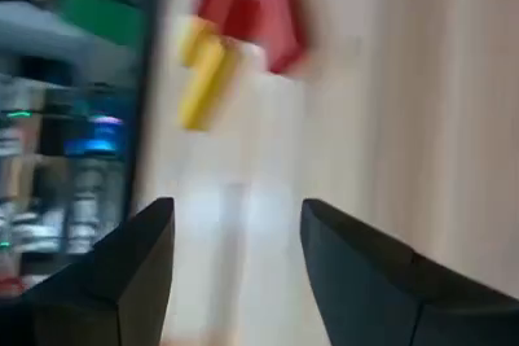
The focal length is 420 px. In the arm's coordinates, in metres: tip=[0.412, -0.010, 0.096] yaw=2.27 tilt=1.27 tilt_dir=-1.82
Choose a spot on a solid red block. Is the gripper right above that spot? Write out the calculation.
Solid red block: at (282, 34)
Where the gripper would land: (461, 265)
Gap right in the image ~ -0.047 m
Gap up in the image ~ 0.144 m
Image right, in the arm's axes = (cos(yaw), sin(yaw)) = (cos(2.27), sin(2.27)) = (-0.644, 0.765)
Image up, in the arm's axes = (-sin(yaw), cos(yaw)) = (-0.765, -0.644)
Move = gap right * image right + gap up * image up = -0.047 * (-0.644, 0.765) + 0.144 * (-0.765, -0.644) = (-0.080, -0.129) m
Target = tip + move = (0.412, -0.010) + (-0.080, -0.129) = (0.332, -0.139) m
Distance to move = sqrt((-0.080)**2 + (-0.129)**2) = 0.152 m
Lined up (within 0.02 m)? 0.152 >= 0.02, so no
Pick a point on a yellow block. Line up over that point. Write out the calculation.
Yellow block: at (216, 55)
Where the gripper would land: (461, 265)
Gap right in the image ~ -0.119 m
Gap up in the image ~ 0.186 m
Image right, in the arm's axes = (cos(yaw), sin(yaw)) = (cos(2.27), sin(2.27)) = (-0.644, 0.765)
Image up, in the arm's axes = (-sin(yaw), cos(yaw)) = (-0.765, -0.644)
Move = gap right * image right + gap up * image up = -0.119 * (-0.644, 0.765) + 0.186 * (-0.765, -0.644) = (-0.066, -0.211) m
Target = tip + move = (0.412, -0.010) + (-0.066, -0.211) = (0.346, -0.221) m
Distance to move = sqrt((-0.066)**2 + (-0.211)**2) = 0.221 m
Already lined up (within 0.02 m)? 0.221 >= 0.02, so no
